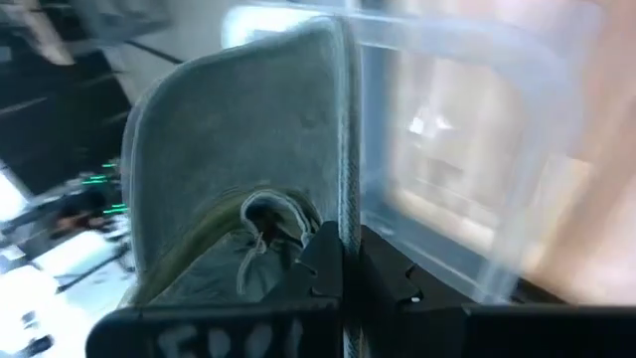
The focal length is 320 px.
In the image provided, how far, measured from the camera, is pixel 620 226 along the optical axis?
0.243 meters

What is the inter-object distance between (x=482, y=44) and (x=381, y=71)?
0.104m

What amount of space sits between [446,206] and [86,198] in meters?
3.990

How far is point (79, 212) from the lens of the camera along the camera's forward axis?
3350mm

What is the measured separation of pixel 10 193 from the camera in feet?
10.668

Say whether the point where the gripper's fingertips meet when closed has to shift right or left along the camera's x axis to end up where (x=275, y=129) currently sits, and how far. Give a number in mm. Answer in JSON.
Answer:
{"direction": "left", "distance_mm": 35}

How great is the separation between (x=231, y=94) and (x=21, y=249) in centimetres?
421.6

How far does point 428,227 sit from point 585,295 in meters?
0.160

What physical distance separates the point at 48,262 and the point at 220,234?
169.73 inches

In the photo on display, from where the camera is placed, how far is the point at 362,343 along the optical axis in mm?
87

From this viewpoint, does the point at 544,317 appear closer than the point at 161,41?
Yes

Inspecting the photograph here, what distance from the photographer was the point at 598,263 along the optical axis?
269 millimetres

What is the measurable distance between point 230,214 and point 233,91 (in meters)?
0.069

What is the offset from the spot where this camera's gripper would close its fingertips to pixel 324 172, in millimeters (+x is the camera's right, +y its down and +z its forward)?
(-8, -24, 51)

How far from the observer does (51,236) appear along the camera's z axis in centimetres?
327.5

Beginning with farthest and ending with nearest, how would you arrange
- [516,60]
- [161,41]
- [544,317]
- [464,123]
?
1. [161,41]
2. [464,123]
3. [516,60]
4. [544,317]

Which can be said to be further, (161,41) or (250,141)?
(161,41)

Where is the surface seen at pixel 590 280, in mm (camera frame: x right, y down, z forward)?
(239, 88, 281)

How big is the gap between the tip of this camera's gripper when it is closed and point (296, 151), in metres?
0.077

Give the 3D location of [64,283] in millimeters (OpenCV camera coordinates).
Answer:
(-2788, 1108, 3454)

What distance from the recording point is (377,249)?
84mm

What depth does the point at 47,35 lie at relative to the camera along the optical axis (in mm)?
2058

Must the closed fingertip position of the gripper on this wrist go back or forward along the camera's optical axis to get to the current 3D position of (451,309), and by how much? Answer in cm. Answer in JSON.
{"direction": "back", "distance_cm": 6.7}

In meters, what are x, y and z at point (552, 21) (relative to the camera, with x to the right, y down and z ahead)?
(0.153, -0.106, 0.210)

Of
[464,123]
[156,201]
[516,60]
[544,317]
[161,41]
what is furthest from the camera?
[161,41]

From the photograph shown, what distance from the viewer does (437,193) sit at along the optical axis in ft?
1.181

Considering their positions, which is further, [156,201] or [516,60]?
[516,60]
